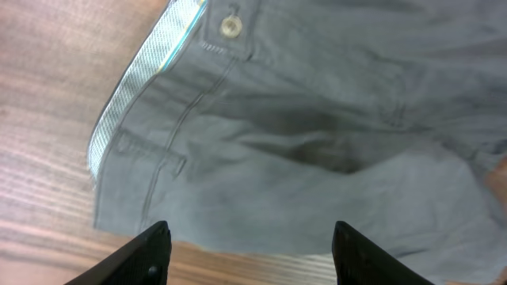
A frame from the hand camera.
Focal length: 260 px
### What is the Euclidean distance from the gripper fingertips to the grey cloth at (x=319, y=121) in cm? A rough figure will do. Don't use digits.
seventeen centimetres

